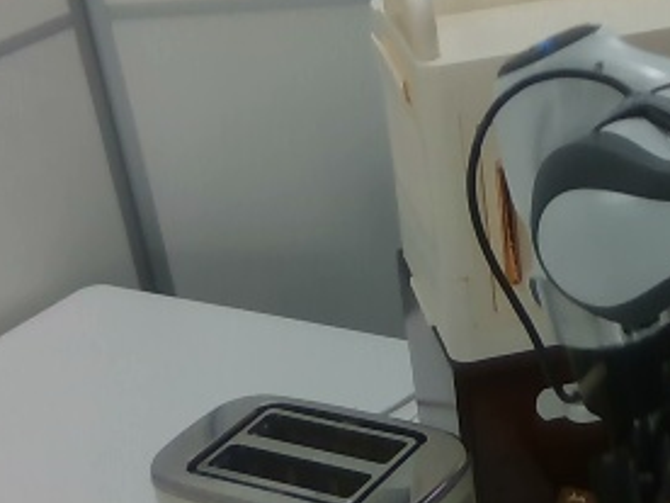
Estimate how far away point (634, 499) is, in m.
0.939
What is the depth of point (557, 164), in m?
0.777
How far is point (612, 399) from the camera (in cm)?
94.3
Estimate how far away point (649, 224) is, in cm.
74.6
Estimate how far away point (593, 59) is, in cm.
84.3
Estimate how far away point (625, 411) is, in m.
0.945
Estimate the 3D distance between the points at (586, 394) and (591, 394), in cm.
0.6
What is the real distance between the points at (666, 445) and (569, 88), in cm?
24.4
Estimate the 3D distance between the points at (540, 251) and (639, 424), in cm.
19.8
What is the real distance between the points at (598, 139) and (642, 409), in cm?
21.8
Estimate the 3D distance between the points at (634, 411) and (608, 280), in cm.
18.6
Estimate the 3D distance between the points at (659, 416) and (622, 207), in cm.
25.1
